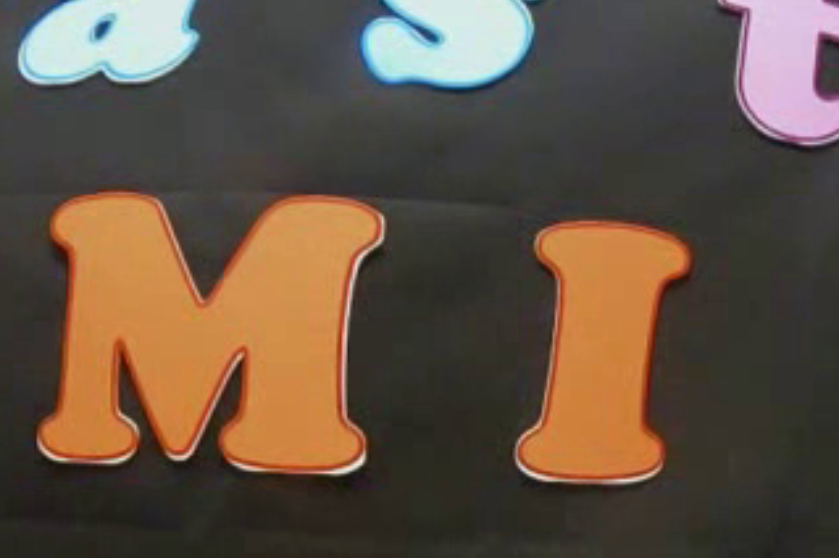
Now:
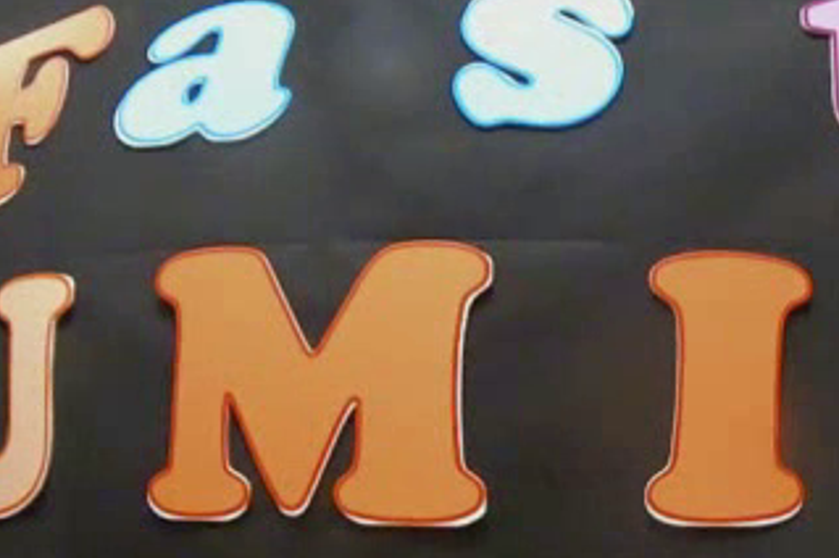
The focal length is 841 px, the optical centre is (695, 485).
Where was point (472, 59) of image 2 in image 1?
[385, 13]
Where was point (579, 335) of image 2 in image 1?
[464, 296]
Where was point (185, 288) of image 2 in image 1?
[79, 232]
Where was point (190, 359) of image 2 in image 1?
[82, 304]
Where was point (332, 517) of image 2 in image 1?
[217, 463]
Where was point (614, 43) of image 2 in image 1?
[527, 6]
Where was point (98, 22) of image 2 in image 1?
out of view
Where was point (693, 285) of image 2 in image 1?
[577, 253]
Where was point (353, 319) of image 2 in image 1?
[245, 271]
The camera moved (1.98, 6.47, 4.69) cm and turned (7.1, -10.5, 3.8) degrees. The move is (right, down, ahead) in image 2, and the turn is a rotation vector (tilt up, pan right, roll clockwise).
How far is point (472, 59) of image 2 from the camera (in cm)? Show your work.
In image 1: (385, 13)
Lens distortion: too large to triangulate
Depth ≈ 76.3 cm
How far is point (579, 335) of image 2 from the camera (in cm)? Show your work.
In image 1: (464, 296)
Lens distortion: too large to triangulate
Depth ≈ 77.9 cm
